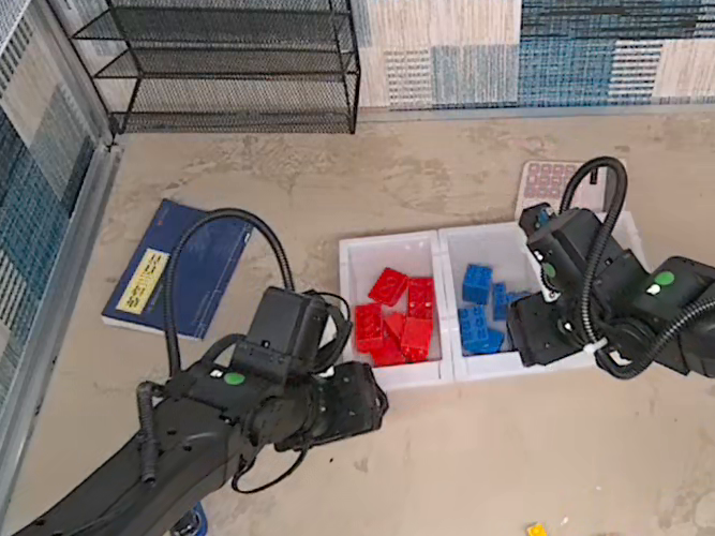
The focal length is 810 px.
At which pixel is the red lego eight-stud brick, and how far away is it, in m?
(414, 339), 0.952 m
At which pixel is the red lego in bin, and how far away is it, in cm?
(386, 287), 100.9 cm
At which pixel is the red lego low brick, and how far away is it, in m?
(421, 307), 0.996 m
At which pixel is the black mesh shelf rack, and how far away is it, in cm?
(183, 9), 111.7 cm
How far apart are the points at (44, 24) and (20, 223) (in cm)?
26.6
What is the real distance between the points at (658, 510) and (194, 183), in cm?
74.6
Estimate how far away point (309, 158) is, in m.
1.182
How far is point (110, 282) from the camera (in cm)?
104.0
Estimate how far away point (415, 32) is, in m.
1.159
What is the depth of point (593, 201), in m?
1.086
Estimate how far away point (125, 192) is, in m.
1.138
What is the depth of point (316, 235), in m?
1.085
